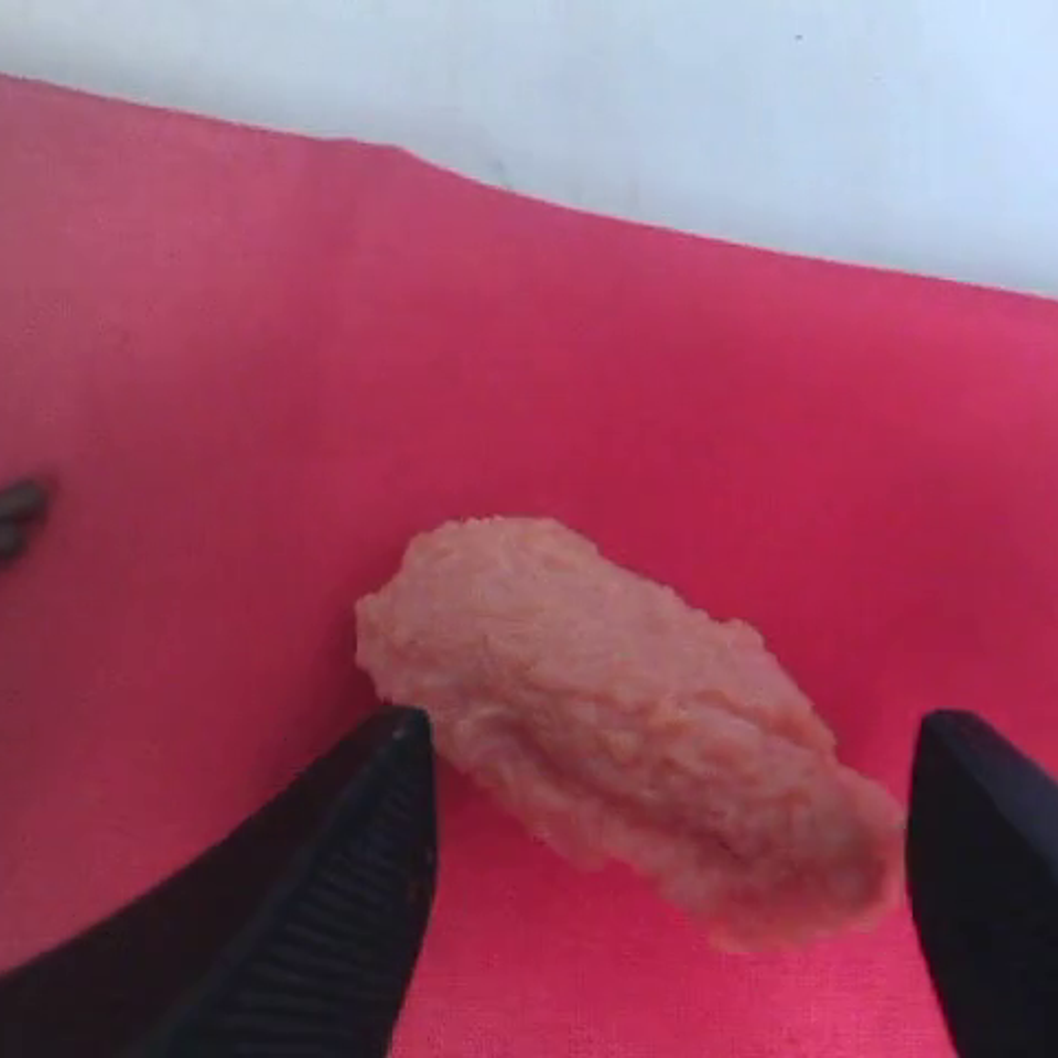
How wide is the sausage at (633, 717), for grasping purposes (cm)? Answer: 3.3 centimeters
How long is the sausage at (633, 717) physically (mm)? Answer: 70 millimeters
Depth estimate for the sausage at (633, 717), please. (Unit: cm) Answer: 12.0 centimeters
